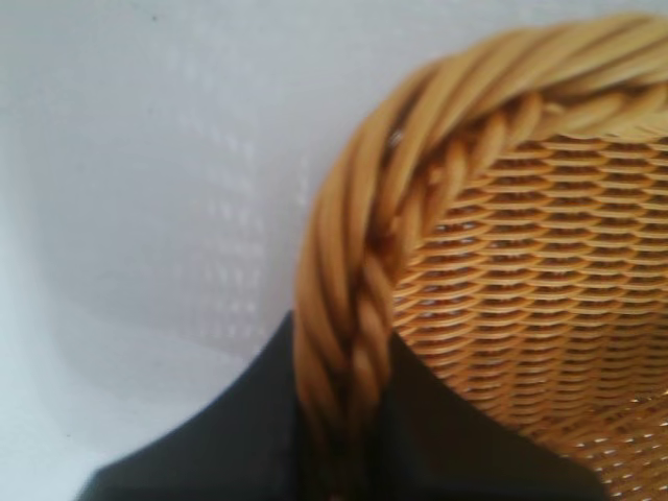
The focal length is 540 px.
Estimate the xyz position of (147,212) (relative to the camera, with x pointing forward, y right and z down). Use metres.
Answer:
(0.165, -0.059, -0.007)

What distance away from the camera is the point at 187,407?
198mm

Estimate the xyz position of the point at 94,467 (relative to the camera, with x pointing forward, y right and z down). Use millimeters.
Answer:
(198, -89, 84)

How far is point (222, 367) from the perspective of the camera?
19.5cm

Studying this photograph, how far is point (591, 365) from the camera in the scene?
198 millimetres

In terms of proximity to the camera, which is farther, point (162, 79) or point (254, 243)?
point (254, 243)

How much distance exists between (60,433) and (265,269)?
91 millimetres

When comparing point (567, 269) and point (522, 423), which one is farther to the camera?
point (522, 423)

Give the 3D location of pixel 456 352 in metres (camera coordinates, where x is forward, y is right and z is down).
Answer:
(0.179, 0.038, 0.038)

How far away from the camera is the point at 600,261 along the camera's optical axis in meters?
0.18

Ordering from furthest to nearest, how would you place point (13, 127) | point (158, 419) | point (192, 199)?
point (158, 419) > point (192, 199) > point (13, 127)

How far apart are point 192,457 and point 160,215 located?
0.12m

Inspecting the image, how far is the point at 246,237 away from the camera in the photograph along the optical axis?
0.18 m

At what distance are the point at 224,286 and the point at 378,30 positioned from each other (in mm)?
95

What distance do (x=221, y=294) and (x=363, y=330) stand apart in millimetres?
97

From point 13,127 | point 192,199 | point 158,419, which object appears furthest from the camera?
point 158,419

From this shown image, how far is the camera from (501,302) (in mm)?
177

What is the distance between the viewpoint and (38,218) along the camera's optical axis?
0.515 feet

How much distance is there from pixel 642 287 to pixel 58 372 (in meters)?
0.20

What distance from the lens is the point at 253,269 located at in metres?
0.18

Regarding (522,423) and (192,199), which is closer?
(192,199)

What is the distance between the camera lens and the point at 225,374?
0.20 metres

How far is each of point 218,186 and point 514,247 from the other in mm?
94
